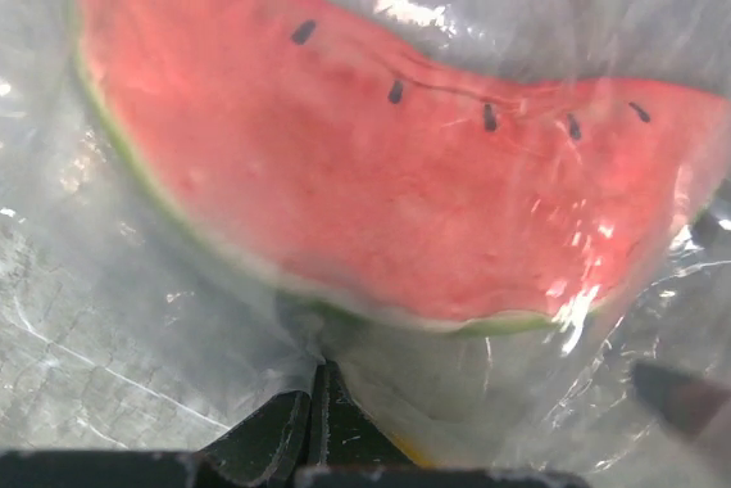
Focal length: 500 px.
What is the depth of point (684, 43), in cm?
12.2
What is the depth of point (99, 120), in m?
0.114
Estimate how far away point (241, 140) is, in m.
0.118
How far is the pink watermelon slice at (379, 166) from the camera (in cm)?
13.2
